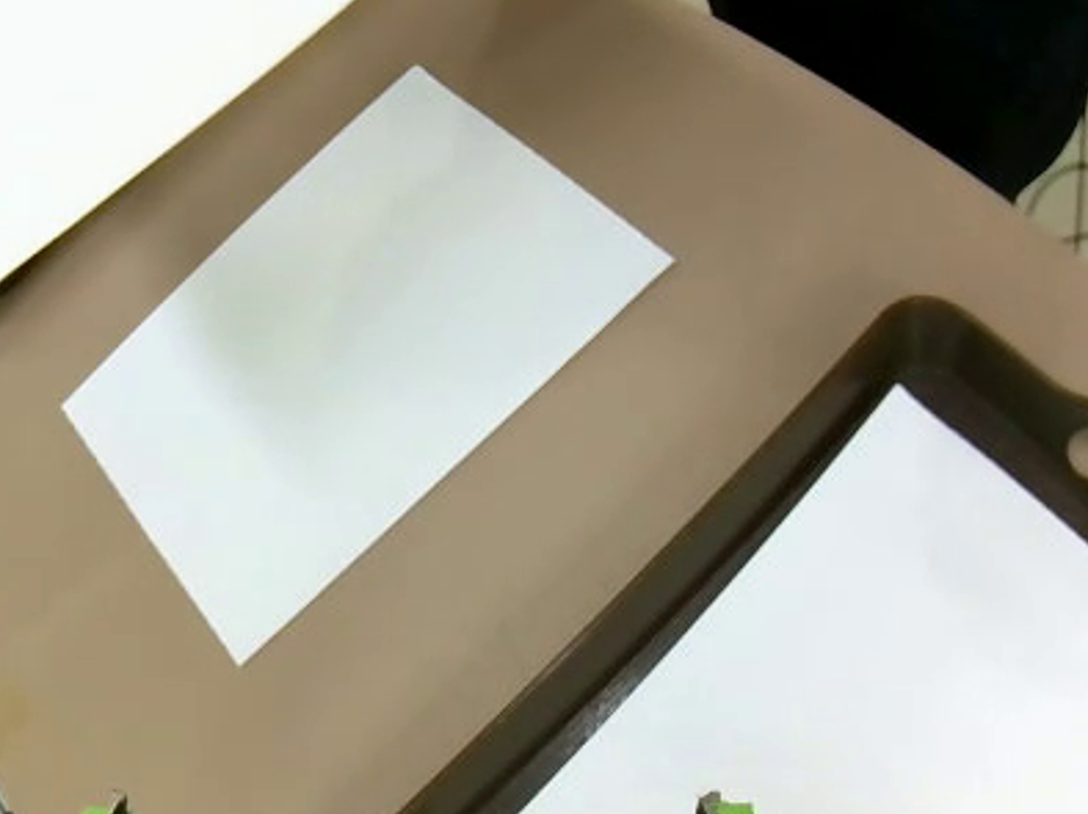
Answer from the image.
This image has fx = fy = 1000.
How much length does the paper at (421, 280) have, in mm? Looks like 292 millimeters.
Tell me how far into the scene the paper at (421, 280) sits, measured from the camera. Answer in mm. Somewhere near 512 millimeters.
